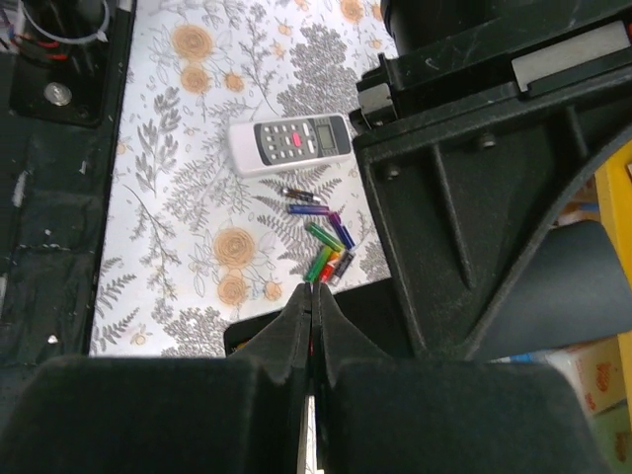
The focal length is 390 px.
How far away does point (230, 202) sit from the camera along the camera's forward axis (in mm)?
383

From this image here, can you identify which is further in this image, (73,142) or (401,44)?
(73,142)

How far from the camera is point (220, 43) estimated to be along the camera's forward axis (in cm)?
40.5

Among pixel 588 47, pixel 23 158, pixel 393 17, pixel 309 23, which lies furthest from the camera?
pixel 309 23

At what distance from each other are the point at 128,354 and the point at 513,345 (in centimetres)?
31.4

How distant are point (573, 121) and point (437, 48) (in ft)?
0.143

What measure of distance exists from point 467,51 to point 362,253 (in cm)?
32.6

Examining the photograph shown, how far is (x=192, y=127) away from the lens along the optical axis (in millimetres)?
381

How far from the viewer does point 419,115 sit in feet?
0.374

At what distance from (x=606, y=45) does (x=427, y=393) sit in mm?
119

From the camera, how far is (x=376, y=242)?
0.434 m

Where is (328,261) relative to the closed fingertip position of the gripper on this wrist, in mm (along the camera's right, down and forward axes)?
(14, 1, 252)

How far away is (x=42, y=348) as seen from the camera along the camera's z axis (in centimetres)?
31.3

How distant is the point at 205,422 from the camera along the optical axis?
31 millimetres

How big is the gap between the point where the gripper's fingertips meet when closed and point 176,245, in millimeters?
248

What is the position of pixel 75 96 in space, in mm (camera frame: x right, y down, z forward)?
(-218, -131, 347)

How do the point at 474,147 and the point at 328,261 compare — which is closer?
the point at 474,147

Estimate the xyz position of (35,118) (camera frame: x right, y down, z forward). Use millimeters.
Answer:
(-245, -107, 335)

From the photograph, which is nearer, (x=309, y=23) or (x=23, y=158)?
(x=23, y=158)

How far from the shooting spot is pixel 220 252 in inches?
14.70

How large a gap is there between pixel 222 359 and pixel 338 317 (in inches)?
2.91

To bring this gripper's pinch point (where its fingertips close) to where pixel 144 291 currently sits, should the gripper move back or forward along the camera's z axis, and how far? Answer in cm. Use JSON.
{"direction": "forward", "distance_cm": 19.5}

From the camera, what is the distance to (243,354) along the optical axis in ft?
0.269

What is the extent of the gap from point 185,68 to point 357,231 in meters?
0.245

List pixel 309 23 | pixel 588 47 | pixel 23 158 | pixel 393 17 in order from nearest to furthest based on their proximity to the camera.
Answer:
pixel 588 47, pixel 393 17, pixel 23 158, pixel 309 23

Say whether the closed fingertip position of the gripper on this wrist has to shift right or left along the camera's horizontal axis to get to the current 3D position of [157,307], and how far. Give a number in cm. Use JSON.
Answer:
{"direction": "left", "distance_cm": 14.1}

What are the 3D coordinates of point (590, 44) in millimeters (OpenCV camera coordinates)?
(75, -54, 105)
